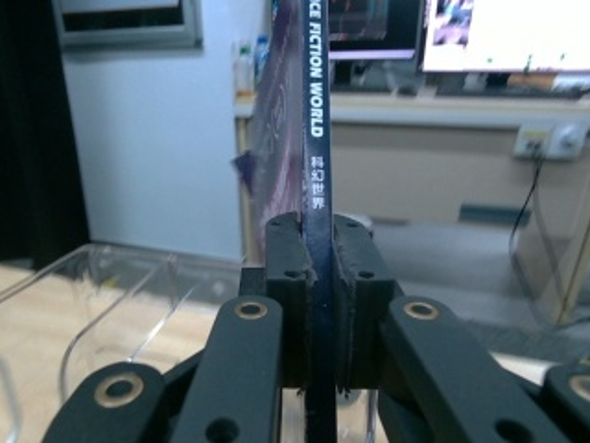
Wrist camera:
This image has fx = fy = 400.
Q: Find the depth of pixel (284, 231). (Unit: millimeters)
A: 102 mm
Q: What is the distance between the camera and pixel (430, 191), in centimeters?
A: 137.9 cm
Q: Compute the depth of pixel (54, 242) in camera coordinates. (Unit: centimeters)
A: 154.5 cm
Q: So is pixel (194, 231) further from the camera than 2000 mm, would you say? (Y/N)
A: N
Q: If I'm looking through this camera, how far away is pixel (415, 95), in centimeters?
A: 142.2 cm
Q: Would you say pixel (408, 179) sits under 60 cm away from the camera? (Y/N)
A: N
